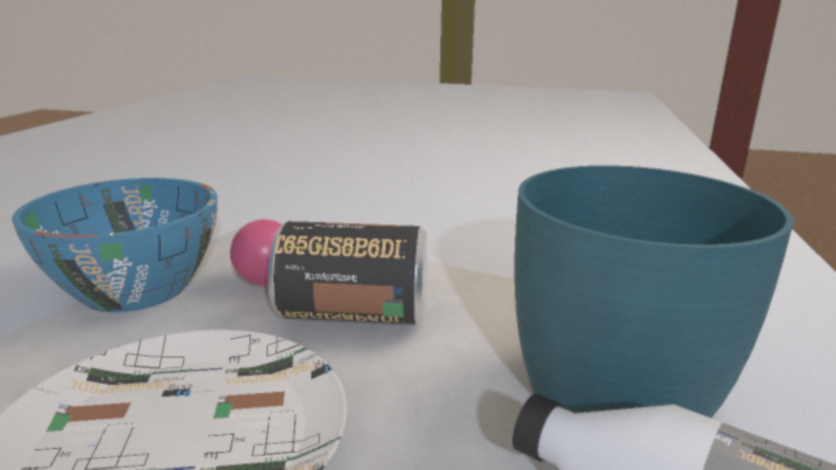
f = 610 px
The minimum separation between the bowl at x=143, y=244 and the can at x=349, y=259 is 6cm.
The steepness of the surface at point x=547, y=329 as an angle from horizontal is 84 degrees.
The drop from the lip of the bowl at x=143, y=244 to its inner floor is 7cm.
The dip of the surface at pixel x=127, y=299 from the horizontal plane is 57 degrees.
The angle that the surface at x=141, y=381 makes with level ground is 0 degrees.
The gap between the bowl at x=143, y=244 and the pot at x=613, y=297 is 24cm.
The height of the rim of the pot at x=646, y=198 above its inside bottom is 12cm.
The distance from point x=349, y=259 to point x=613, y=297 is 19cm.
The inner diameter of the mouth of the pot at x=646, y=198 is 14cm.
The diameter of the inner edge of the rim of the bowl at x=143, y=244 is 14cm.
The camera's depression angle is 22 degrees.
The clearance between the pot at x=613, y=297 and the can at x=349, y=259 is 7cm.
